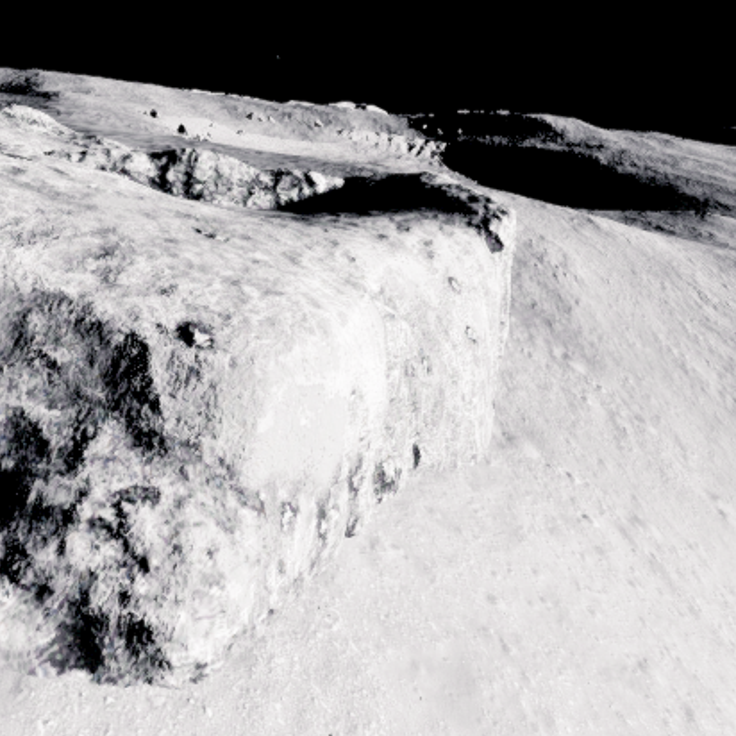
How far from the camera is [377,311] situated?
37.8ft

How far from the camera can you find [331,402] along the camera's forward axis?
8176mm

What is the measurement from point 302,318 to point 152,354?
2.21 m

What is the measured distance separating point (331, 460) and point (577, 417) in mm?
20448

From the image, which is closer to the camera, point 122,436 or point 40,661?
point 40,661

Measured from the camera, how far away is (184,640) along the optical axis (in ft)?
19.4

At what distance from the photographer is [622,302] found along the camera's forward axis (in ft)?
135

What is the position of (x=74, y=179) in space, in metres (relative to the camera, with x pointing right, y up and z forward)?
(-5.77, 3.72, 11.04)

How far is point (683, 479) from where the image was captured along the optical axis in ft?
84.6

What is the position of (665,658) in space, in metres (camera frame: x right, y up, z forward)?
(6.09, -5.93, 11.99)

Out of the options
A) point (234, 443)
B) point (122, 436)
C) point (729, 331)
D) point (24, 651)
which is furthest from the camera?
point (729, 331)

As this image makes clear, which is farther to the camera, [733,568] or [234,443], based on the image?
[733,568]

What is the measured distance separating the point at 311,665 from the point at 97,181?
10.4 m

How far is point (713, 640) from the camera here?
14349 millimetres

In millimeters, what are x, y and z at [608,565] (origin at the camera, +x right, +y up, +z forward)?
(6239, -5100, 15106)

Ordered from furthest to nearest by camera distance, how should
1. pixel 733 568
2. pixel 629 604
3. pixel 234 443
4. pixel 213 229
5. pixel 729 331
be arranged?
pixel 729 331, pixel 733 568, pixel 629 604, pixel 213 229, pixel 234 443

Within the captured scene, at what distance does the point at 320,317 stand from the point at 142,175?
14958 millimetres

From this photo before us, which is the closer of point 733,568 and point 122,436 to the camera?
point 122,436

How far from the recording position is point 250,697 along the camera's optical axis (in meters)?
6.19

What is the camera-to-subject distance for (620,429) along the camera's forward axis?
89.2 feet

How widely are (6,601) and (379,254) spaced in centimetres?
1094

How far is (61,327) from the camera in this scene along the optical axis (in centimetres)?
663

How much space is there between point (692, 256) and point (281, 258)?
212 feet
